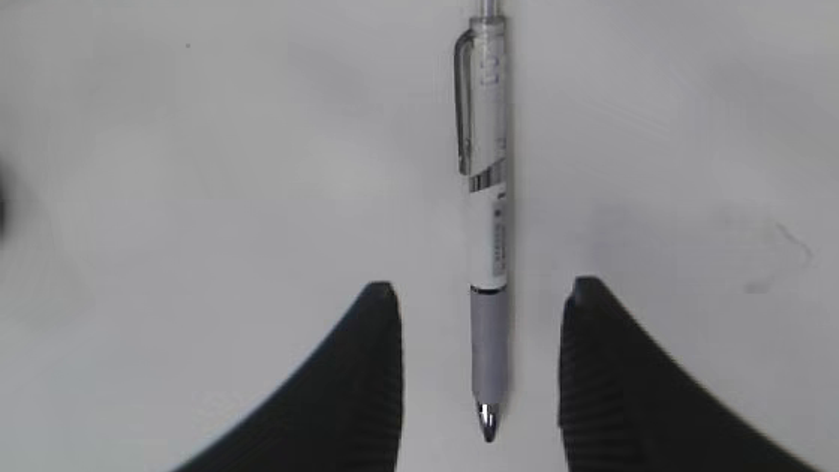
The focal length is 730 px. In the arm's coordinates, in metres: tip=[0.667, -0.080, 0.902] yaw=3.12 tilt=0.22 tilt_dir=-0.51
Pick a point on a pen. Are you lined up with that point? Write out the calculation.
Pen: pixel (481, 47)
Going straight down, the gripper lands at: (537, 119)
Gap right in the picture ≈ -0.016 m
Gap up in the picture ≈ 0.023 m
Picture right, in the arm's axes = (cos(yaw), sin(yaw)) = (cos(3.12), sin(3.12)) = (-1.000, 0.022)
Picture up, in the arm's axes = (-sin(yaw), cos(yaw)) = (-0.022, -1.000)
Move = gap right × picture right + gap up × picture up = -0.016 × (-1.000, 0.022) + 0.023 × (-0.022, -1.000) = (0.015, -0.023) m
Goal = tip + move = (0.667, -0.080) + (0.015, -0.023) = (0.682, -0.103) m
Distance to move = √(0.015² + (-0.023)²) = 0.027 m
Lined up (within 0.02 m)? 0.027 ≥ 0.02, so no
